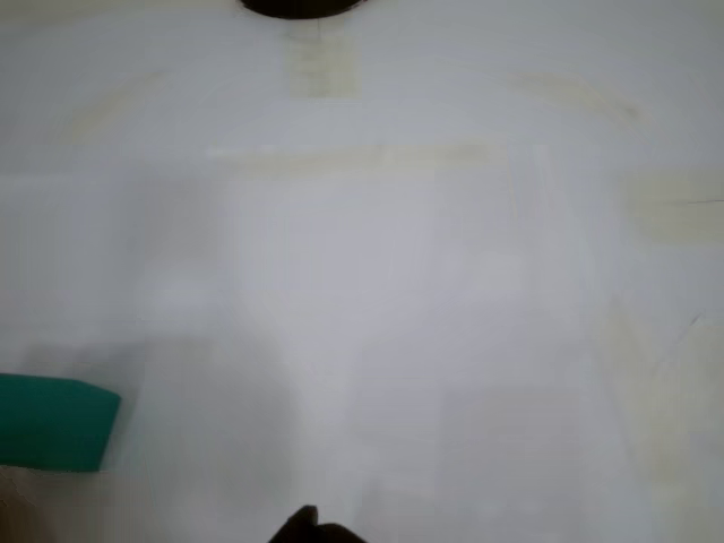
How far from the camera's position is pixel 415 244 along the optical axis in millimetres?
185

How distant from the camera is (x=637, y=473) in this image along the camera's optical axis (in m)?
0.147

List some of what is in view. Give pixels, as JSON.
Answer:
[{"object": "blue cube", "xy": [54, 421]}]

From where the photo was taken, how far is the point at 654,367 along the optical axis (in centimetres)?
16.1

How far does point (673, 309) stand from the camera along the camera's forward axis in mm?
168

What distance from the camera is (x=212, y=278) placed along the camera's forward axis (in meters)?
0.184

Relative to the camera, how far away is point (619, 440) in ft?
0.497

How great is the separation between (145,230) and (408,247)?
13.0 cm

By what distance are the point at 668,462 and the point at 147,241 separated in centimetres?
24.1

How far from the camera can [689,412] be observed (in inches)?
6.04

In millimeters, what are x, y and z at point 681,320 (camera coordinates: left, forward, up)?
(-150, 166, -10)

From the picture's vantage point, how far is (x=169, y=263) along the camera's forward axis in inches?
7.42

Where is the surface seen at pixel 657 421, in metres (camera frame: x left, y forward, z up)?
(-0.128, 0.153, -0.049)
